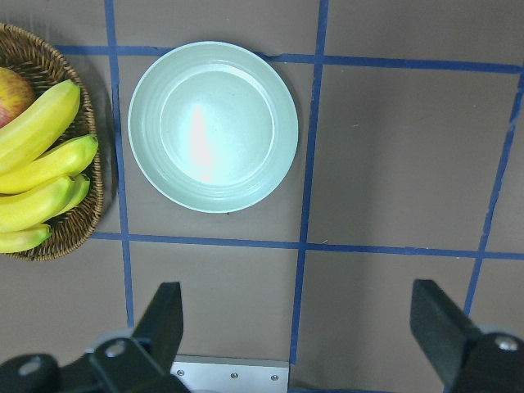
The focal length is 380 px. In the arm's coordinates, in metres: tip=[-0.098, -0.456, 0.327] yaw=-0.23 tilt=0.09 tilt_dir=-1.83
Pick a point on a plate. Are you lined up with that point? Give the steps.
Plate: at (214, 123)
Going straight down, the gripper lands at: (284, 153)
Offset right in the picture ~ -0.083 m
Offset up in the picture ~ 0.035 m
Picture right, in the arm's axes = (cos(yaw), sin(yaw)) = (cos(-0.23), sin(-0.23)) = (0.974, -0.228)
Picture up, in the arm's axes = (-sin(yaw), cos(yaw)) = (0.228, 0.974)
Move = offset right * picture right + offset up * picture up = -0.083 * (0.974, -0.228) + 0.035 * (0.228, 0.974) = (-0.073, 0.053) m
Goal = tip + move = (-0.098, -0.456) + (-0.073, 0.053) = (-0.171, -0.403) m
Distance to move = sqrt((-0.073)**2 + 0.053**2) = 0.090 m
Lined up (within 0.02 m)? 0.090 >= 0.02, so no
